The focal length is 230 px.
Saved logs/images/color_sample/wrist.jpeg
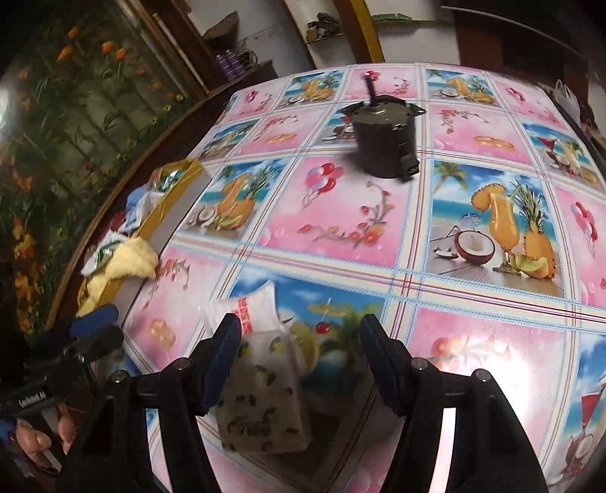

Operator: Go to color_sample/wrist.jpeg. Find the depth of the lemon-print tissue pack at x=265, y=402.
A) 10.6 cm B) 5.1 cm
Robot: A)
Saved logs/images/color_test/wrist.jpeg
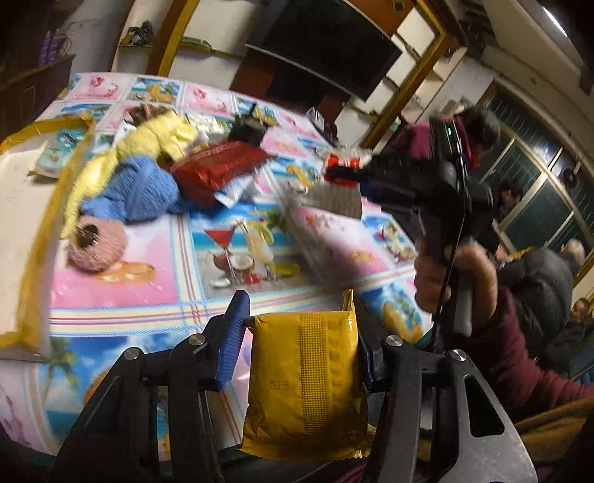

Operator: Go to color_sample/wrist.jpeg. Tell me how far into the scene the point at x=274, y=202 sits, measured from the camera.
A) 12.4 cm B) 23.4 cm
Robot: B)
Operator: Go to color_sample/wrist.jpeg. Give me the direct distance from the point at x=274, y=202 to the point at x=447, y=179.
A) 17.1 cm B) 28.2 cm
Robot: A)
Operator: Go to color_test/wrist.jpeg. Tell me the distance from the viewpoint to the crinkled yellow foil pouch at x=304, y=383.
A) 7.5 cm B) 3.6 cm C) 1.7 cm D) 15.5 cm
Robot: A)
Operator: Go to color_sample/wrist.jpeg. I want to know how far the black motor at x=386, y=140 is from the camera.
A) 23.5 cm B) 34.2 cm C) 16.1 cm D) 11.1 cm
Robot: C)
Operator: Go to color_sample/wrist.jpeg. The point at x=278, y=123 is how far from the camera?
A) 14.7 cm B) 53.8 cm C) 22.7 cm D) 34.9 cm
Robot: D)
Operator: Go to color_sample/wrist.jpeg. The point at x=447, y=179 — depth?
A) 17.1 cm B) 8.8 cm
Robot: A)
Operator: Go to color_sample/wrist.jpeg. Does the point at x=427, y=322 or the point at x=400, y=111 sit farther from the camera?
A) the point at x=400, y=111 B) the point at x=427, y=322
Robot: A)
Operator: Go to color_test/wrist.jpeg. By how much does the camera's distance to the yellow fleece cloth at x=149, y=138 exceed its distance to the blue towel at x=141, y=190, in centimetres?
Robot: 2.6 cm
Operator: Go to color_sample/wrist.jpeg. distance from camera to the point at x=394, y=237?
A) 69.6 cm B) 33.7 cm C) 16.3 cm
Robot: C)
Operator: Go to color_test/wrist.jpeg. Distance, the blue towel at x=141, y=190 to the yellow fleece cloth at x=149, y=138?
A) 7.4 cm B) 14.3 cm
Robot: A)
